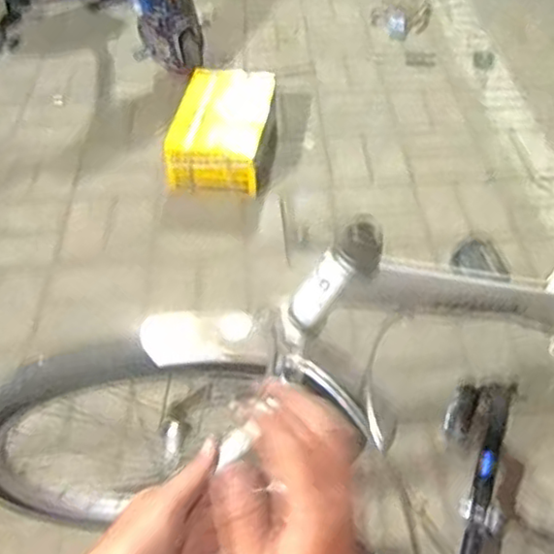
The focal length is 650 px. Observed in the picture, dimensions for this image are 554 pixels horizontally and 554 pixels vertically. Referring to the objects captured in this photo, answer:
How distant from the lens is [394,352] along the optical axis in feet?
3.838

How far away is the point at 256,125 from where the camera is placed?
55.84 inches

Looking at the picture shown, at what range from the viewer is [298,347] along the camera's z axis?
0.643 m

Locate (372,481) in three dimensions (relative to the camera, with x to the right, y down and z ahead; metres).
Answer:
(0.151, 0.299, 1.050)

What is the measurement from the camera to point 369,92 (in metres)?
1.670

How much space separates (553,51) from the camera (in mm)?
1764

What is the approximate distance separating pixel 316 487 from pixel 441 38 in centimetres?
174.3

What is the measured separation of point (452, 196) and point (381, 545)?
759 mm

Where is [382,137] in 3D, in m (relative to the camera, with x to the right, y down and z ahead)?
(0.266, -0.353, 1.554)

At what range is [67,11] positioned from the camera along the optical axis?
1.938 m

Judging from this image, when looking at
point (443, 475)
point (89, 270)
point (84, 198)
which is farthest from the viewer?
point (84, 198)

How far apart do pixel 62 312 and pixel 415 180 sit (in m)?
0.802

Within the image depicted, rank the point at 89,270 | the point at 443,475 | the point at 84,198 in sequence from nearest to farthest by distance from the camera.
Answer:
1. the point at 443,475
2. the point at 89,270
3. the point at 84,198

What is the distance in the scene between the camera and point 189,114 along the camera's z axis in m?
1.464

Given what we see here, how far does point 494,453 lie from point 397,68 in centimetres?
112.0

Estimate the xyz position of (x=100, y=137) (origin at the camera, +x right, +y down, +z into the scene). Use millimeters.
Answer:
(-428, -355, 1593)

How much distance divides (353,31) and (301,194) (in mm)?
699

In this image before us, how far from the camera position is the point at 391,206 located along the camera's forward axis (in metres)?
1.435

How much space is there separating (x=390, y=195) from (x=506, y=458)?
0.612m

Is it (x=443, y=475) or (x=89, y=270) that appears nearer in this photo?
(x=443, y=475)

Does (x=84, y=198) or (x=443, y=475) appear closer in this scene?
(x=443, y=475)

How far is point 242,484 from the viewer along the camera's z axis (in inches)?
14.92
